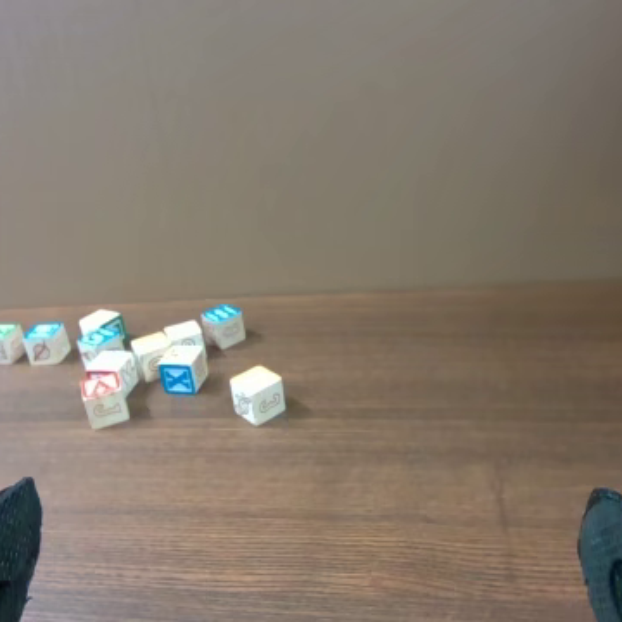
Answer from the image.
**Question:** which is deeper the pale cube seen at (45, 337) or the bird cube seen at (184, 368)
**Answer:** The pale cube

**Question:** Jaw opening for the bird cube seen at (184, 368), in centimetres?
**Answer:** Approximately 3.8 centimeters

